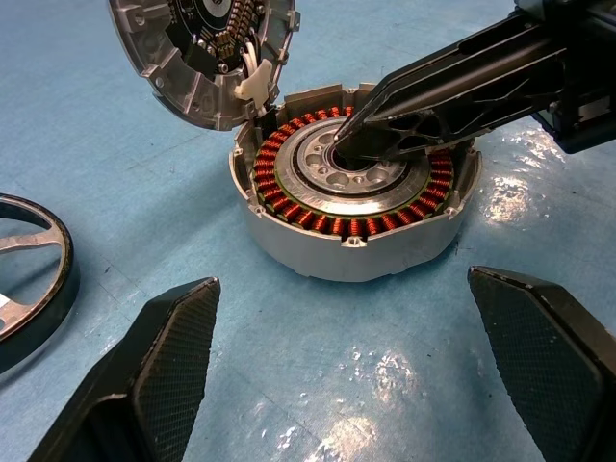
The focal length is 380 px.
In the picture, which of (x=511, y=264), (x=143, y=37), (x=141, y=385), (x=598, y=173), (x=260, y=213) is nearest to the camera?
(x=141, y=385)

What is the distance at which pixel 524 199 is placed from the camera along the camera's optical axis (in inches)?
6.77

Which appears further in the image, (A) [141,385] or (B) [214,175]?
(B) [214,175]

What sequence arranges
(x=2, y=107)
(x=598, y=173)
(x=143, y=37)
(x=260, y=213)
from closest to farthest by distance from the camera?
(x=143, y=37), (x=260, y=213), (x=598, y=173), (x=2, y=107)

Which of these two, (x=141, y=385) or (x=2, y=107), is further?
(x=2, y=107)

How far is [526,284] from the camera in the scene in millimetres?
80

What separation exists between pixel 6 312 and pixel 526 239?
19.5 centimetres

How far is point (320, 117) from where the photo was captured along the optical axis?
17.0 cm

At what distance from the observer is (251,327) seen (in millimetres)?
138

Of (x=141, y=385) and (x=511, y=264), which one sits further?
(x=511, y=264)

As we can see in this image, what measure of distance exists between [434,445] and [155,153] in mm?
182

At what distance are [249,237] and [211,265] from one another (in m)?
0.02

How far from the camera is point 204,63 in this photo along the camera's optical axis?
130 mm

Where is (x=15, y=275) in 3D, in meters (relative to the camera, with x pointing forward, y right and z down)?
(0.154, -0.120, 0.017)

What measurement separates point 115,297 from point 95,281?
0.01m

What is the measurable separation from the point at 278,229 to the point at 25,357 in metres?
0.10

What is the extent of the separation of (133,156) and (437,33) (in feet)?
0.78

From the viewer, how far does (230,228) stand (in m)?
0.17

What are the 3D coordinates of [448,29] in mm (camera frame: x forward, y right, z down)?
(289, 108, -158)

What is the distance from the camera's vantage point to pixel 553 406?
2.75 inches

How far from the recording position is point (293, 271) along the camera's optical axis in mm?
152

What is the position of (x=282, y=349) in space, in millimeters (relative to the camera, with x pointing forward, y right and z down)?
(132, -9, 40)

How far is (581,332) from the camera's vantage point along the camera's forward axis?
65mm
